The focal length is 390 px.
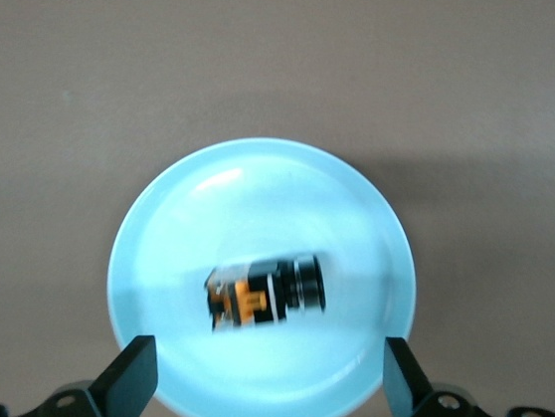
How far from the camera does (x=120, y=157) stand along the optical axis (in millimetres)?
245

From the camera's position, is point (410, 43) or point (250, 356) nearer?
point (410, 43)

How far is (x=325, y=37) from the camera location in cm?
23.3

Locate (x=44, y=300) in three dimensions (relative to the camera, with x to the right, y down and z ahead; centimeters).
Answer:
(-15.2, 6.0, 25.6)

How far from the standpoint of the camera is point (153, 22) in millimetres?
235

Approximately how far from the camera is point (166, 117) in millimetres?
241

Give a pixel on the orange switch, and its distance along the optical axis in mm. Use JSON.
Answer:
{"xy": [267, 292], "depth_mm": 219}

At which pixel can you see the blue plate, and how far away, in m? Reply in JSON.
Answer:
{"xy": [263, 193], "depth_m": 0.238}

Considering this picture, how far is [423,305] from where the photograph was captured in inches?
9.78

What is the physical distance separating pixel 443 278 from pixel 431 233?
0.03m

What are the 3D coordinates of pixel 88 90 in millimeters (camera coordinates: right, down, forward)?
(-116, -73, 241)

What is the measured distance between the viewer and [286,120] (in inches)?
9.41

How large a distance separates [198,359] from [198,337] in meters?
0.01

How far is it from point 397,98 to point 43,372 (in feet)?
0.96

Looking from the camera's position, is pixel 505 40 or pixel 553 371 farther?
pixel 553 371

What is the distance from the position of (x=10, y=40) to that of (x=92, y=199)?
4.17 inches

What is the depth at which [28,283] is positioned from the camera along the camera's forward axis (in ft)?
0.84

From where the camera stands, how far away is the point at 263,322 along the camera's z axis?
220 mm
